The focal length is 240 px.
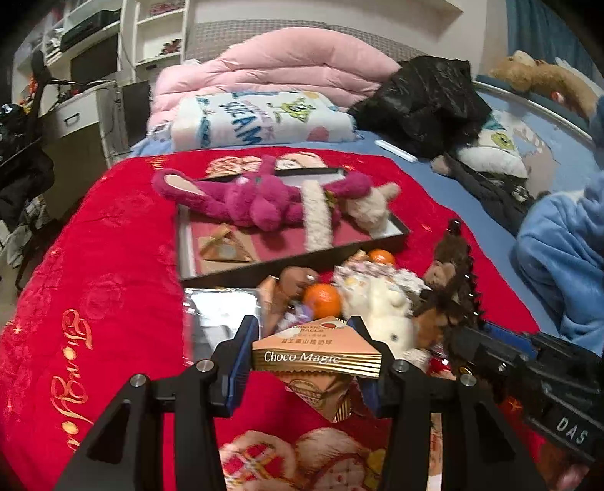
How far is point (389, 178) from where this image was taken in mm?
530

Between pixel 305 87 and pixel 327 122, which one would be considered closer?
pixel 327 122

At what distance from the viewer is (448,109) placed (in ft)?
2.242

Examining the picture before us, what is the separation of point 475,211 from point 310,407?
26.15 inches

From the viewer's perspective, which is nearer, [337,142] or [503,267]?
[503,267]

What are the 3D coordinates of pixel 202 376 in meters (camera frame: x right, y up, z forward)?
(-0.035, -0.044, 0.067)

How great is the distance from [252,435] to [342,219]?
322 millimetres

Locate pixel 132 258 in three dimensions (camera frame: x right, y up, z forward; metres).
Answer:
(-0.232, -0.015, 0.261)

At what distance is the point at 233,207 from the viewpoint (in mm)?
302

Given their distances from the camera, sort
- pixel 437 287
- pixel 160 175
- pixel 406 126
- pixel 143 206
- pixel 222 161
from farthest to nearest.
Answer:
pixel 406 126 → pixel 222 161 → pixel 143 206 → pixel 160 175 → pixel 437 287

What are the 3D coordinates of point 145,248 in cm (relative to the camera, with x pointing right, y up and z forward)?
(-22.0, -0.1, 27.9)

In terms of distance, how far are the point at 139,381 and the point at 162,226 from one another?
0.314 meters

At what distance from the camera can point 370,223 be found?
339 mm

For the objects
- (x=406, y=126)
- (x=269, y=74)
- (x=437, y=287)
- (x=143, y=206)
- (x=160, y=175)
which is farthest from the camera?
(x=269, y=74)

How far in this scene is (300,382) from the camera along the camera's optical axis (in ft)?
0.309

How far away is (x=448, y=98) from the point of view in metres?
0.697

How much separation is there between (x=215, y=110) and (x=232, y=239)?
23.03 inches

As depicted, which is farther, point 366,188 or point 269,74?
point 269,74

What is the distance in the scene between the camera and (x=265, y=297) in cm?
21.4

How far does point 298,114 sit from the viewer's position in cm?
66.8

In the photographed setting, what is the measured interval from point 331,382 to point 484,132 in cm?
110.2

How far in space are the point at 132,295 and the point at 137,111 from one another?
1.162 meters

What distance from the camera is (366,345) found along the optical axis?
87mm
